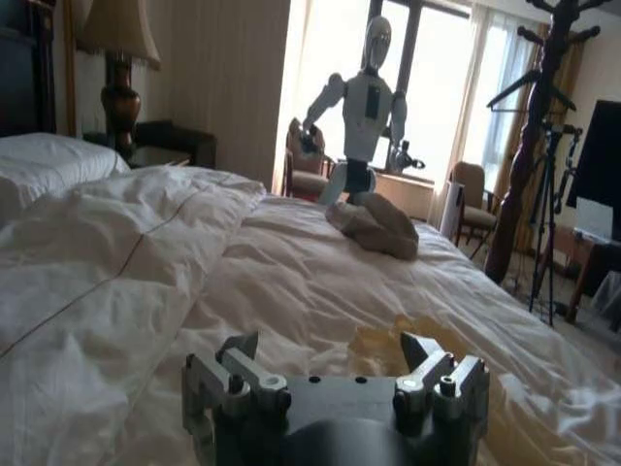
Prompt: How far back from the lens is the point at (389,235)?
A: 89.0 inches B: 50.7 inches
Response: B: 50.7 inches

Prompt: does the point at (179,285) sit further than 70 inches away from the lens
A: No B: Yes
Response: A: No

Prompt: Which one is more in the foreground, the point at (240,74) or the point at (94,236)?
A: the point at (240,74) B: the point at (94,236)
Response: B: the point at (94,236)

